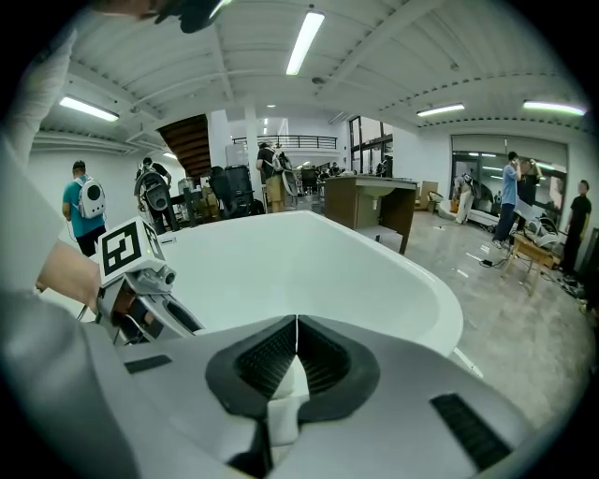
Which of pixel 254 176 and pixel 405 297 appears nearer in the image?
pixel 405 297

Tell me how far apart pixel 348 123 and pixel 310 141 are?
227.3 cm

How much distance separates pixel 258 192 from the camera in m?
2.809

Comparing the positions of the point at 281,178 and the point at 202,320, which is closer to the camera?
the point at 202,320

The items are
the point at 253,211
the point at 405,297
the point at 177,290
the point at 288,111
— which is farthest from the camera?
the point at 288,111

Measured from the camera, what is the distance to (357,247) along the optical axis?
303 millimetres

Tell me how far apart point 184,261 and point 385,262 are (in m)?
0.785

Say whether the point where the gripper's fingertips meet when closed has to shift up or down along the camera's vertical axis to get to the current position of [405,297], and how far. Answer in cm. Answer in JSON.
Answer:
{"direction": "down", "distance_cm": 2.9}

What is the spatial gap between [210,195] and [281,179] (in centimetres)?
162.3

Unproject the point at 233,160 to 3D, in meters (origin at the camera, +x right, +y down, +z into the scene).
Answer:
(-1.992, -2.508, 3.658)

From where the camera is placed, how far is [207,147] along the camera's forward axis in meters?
3.056

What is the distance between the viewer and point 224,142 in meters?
3.296

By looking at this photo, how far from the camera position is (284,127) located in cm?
616.8

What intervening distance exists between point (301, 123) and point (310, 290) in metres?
8.671

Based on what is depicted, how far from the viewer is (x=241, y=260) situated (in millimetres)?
634

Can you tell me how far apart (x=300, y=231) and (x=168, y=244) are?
647 millimetres

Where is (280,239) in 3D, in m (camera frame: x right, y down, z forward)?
(-0.093, -0.023, 0.657)

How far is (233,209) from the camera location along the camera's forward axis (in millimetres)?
2020

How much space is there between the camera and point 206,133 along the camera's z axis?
266.4 centimetres

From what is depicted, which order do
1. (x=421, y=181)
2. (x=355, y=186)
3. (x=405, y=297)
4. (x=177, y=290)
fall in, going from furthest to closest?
1. (x=421, y=181)
2. (x=355, y=186)
3. (x=177, y=290)
4. (x=405, y=297)

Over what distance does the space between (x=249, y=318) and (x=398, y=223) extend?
5.038ft

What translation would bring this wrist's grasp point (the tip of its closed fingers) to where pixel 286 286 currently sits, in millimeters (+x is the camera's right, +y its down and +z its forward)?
(-58, 157, 572)

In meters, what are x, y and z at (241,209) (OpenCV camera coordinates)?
(-0.933, -0.562, 2.146)

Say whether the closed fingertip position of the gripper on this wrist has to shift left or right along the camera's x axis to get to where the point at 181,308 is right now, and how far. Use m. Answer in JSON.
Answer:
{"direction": "left", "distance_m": 0.155}

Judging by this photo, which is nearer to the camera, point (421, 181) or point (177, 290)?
point (177, 290)

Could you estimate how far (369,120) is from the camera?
5.136m

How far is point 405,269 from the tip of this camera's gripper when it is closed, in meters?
0.195
